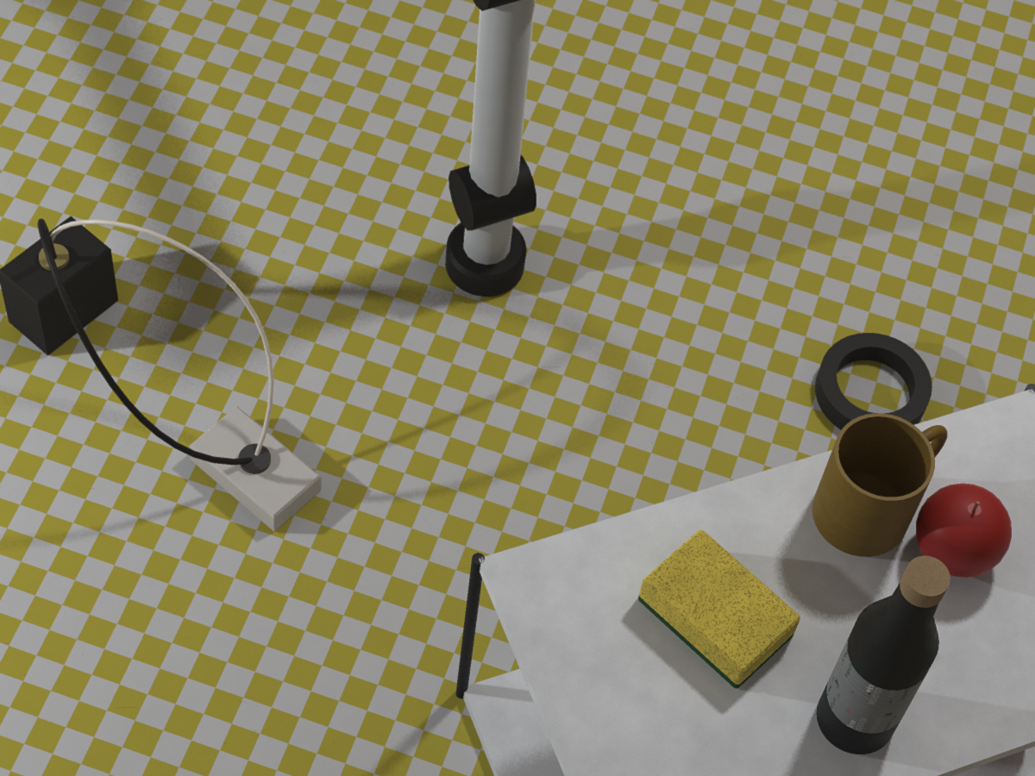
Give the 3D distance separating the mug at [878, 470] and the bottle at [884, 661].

Around 0.9 ft.

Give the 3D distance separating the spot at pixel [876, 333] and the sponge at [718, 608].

Around 1.8 ft.

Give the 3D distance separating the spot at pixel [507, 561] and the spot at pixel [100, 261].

Around 1.9 ft.

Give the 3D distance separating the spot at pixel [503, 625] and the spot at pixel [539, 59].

Around 2.7 ft.

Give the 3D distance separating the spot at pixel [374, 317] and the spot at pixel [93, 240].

Around 0.9 ft.

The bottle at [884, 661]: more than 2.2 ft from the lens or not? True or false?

true

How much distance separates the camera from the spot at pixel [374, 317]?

About 6.8 ft.

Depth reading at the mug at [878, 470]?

It's about 5.6 ft away.

